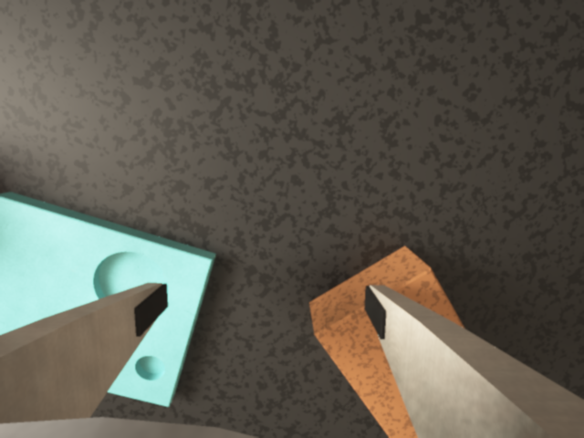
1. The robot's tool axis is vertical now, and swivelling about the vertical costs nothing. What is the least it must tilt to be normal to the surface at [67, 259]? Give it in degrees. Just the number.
0
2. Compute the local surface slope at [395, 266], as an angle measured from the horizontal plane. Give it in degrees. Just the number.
90
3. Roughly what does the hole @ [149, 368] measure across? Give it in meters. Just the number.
0.015
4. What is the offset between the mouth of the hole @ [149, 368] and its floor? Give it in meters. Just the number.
0.005
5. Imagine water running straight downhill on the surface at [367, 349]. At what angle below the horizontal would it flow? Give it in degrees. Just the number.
0
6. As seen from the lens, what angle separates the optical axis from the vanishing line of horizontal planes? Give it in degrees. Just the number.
75
